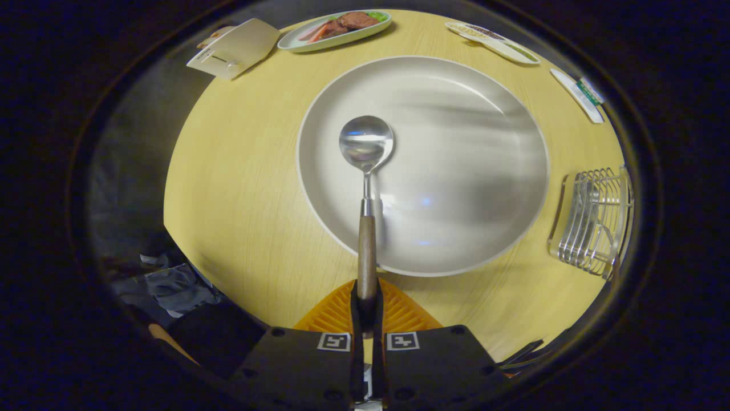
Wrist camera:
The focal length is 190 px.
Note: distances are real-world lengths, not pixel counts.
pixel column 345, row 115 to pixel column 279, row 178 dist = 0.110 metres
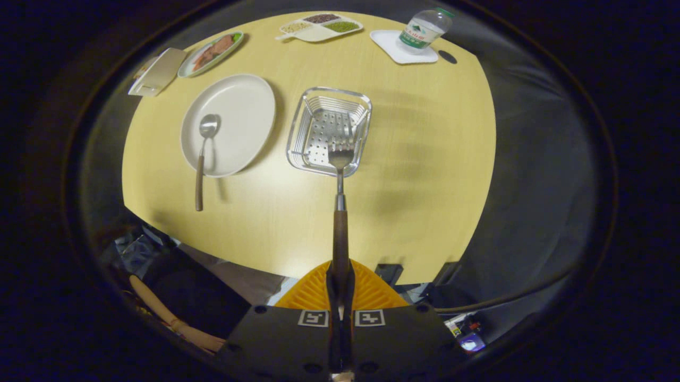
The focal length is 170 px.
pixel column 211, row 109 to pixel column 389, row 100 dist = 0.343 metres
